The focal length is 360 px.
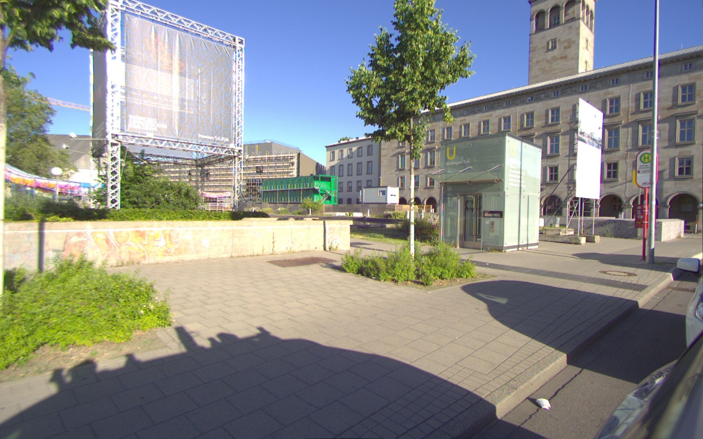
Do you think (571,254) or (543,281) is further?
(571,254)

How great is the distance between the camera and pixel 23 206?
1088 cm

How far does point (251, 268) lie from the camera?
25.7 feet

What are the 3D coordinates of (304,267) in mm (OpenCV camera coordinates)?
(-964, 1137, 8292)

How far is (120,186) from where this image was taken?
1490 cm

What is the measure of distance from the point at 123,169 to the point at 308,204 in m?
40.9

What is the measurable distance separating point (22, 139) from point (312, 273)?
70.8m

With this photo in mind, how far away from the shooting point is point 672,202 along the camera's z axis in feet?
143

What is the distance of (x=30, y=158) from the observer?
5560 cm

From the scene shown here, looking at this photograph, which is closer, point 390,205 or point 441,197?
point 441,197

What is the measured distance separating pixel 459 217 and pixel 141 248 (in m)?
11.2

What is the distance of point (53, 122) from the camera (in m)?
64.4

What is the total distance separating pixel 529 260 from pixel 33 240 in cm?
1177

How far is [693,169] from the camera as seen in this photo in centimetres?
4622

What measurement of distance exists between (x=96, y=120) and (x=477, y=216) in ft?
56.4

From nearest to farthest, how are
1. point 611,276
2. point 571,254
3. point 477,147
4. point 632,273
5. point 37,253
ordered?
point 37,253 < point 611,276 < point 632,273 < point 571,254 < point 477,147

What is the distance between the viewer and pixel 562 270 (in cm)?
885

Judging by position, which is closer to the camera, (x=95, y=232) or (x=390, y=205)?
(x=95, y=232)

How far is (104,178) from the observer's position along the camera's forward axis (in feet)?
49.1

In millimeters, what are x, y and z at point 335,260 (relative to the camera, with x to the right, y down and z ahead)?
(-279, 1113, 9298)

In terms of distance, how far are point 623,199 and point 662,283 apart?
5835cm

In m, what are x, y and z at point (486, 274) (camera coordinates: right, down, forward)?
(3.27, 1.32, 8.50)

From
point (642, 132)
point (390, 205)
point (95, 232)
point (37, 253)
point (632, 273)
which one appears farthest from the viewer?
point (390, 205)
